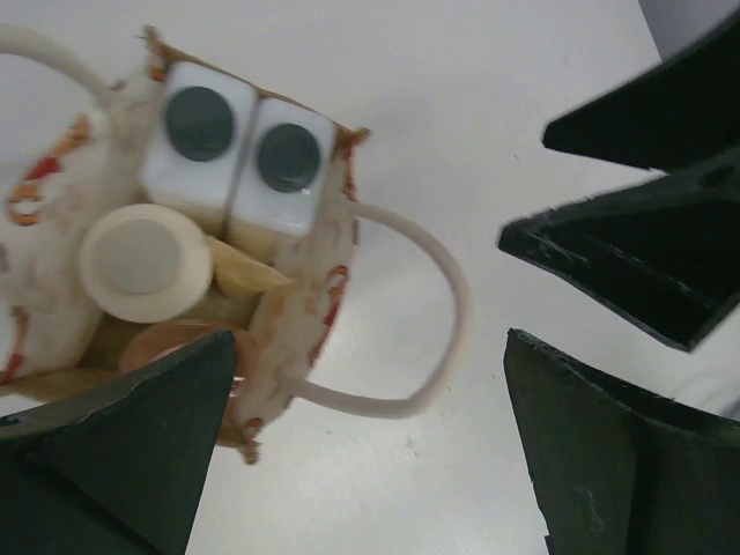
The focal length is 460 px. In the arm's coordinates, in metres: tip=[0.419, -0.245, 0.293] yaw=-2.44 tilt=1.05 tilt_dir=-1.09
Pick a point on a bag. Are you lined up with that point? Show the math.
Bag: at (86, 178)
Where the gripper would land if it went straight down: (288, 339)
Offset right in the picture ≈ -0.121 m
Offset up in the picture ≈ 0.091 m
Picture right, in the arm's axes = (cos(yaw), sin(yaw)) = (cos(-2.44), sin(-2.44)) = (-0.764, -0.645)
Picture up, in the arm's axes = (-sin(yaw), cos(yaw)) = (0.645, -0.764)
Move = offset right · picture right + offset up · picture up = -0.121 · (-0.764, -0.645) + 0.091 · (0.645, -0.764) = (0.151, 0.009) m
Target = tip + move = (0.419, -0.245) + (0.151, 0.009) = (0.570, -0.236) m
Length of the move = √(0.151² + 0.009²) = 0.151 m
Lined up (within 0.02 m)? 0.151 ≥ 0.02, so no
